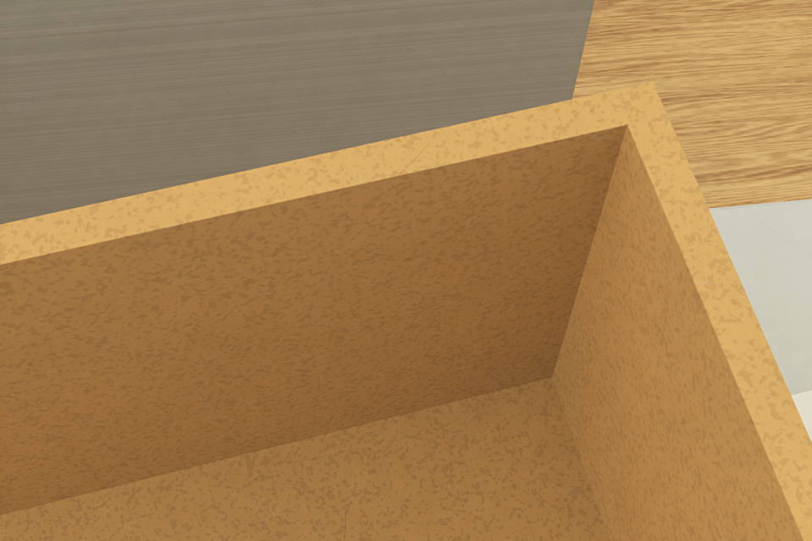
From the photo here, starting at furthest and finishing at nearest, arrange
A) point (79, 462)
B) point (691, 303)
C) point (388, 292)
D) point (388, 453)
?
1. point (388, 453)
2. point (79, 462)
3. point (388, 292)
4. point (691, 303)

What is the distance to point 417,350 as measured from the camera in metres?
0.320

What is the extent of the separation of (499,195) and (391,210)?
0.022 meters

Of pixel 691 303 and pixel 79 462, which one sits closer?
pixel 691 303

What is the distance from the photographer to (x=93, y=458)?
0.324m

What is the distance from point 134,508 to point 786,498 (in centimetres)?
17.5

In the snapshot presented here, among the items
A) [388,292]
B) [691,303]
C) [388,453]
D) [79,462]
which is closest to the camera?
[691,303]

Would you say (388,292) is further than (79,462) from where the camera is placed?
No

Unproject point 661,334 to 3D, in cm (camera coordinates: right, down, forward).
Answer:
(4.9, 1.2, 26.5)

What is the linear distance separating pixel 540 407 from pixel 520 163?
0.370ft

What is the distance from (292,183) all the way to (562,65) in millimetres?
668

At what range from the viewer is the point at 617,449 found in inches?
12.35

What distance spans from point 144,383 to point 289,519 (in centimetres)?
6.4

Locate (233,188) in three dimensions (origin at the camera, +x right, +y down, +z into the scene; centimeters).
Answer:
(-3.1, -1.5, 24.8)

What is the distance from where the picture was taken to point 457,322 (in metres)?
0.313

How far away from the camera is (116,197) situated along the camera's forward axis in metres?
0.970

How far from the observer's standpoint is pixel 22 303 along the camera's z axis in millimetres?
253

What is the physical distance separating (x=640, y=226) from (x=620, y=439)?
67 mm

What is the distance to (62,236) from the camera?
0.242 m

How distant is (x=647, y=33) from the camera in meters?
1.606

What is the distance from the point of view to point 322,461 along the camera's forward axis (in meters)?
0.347

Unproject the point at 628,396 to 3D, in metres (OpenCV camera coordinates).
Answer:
(0.048, 0.027, 0.296)

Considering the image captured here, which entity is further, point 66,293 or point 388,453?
point 388,453
